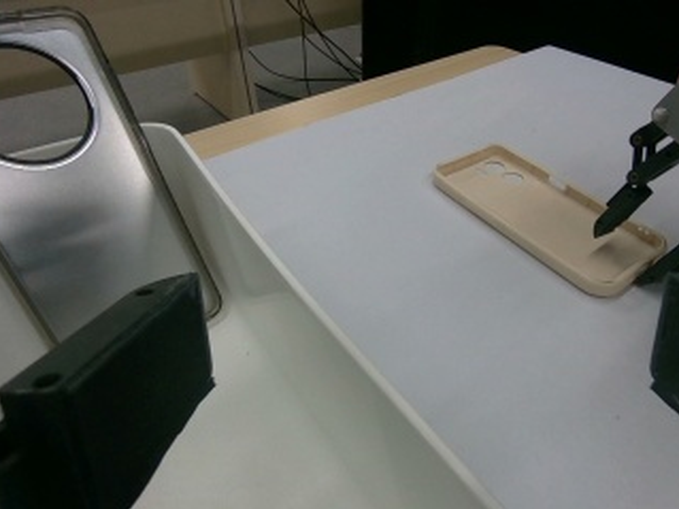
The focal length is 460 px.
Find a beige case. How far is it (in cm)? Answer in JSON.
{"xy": [539, 209], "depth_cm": 35.6}
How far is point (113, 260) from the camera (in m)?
0.23
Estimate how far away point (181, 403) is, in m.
0.08
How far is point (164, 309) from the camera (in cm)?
7.8
